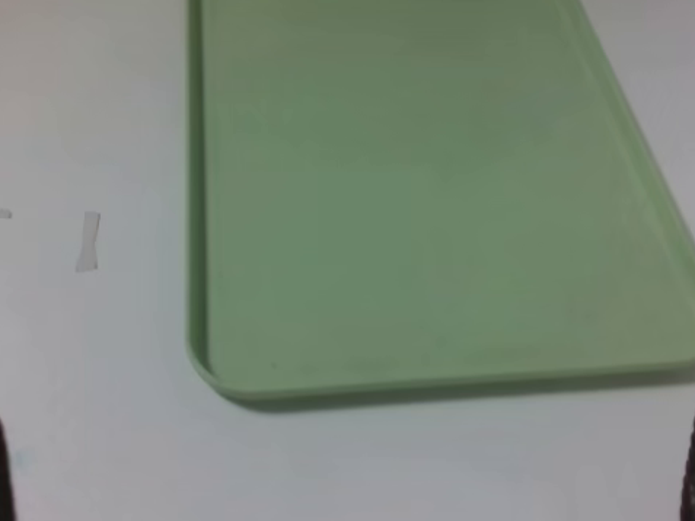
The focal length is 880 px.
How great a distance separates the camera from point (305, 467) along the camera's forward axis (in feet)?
1.303

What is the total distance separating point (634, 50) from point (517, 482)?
31.9 centimetres

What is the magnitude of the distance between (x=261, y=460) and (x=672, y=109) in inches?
13.24

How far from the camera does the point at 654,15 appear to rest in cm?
60.8

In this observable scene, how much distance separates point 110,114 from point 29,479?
0.229m

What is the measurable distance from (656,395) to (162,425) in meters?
0.233

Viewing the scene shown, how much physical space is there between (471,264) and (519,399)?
0.079 meters

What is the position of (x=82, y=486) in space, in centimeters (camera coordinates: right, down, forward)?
(-11.5, 9.8, 38.6)

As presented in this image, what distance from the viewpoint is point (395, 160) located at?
512 mm

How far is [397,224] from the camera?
0.483 meters

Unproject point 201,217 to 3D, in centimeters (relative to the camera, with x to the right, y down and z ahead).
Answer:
(-7.9, -2.3, 47.8)

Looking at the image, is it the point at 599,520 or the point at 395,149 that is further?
the point at 395,149

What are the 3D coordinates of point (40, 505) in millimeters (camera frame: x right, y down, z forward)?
(-131, 105, 380)

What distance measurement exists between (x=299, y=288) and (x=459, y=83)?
18.7cm

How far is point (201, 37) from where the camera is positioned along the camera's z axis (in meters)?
0.569

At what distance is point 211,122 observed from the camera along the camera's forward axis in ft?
1.716

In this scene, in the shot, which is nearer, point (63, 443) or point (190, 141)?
point (63, 443)

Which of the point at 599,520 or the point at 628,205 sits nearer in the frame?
the point at 599,520

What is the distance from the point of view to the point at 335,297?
0.451 metres

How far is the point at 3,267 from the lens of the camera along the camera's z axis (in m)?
0.454

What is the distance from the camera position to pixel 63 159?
1.646 ft
